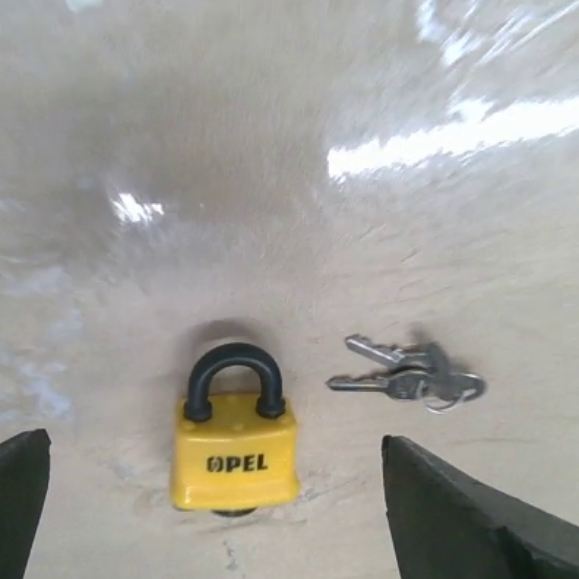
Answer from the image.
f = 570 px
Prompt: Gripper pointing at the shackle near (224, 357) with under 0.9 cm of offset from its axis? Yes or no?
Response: No.

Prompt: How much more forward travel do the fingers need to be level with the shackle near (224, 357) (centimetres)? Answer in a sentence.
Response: That'd be 4.7 cm.

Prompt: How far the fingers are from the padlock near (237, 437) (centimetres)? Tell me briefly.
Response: Roughly 5.1 cm.

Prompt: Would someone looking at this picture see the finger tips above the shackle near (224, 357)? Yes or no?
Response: No.

